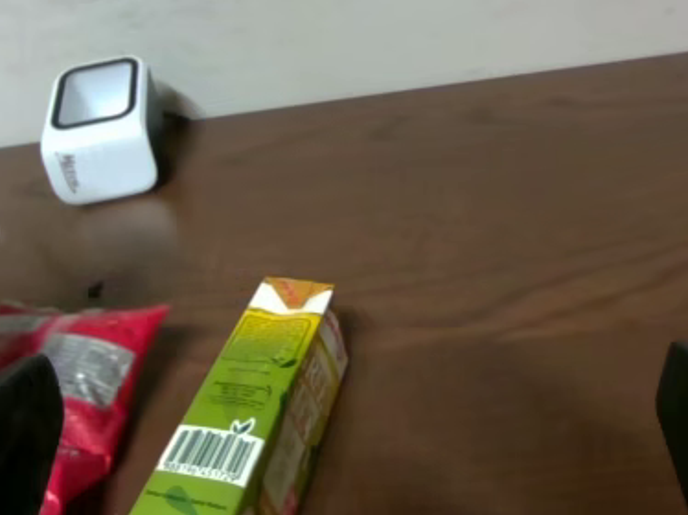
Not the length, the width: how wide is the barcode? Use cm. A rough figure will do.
2 cm
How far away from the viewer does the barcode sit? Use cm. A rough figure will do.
22 cm
